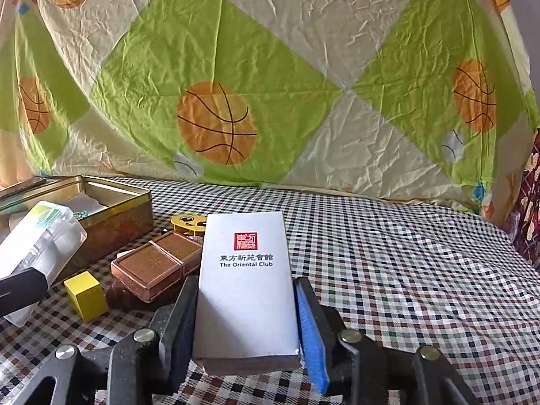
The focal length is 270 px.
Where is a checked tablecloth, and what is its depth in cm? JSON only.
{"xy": [397, 263], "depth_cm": 28.8}
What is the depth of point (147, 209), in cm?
33.3
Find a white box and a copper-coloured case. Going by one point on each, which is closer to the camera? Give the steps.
White box: at (247, 285), depth ≈ 10.9 cm
Copper-coloured case: at (156, 267), depth ≈ 19.1 cm
Compare the depths: 10.9 < 19.1
Closer to the camera: white box
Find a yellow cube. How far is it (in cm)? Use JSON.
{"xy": [86, 296], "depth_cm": 17.7}
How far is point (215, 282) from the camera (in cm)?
11.0
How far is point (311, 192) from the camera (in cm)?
51.9
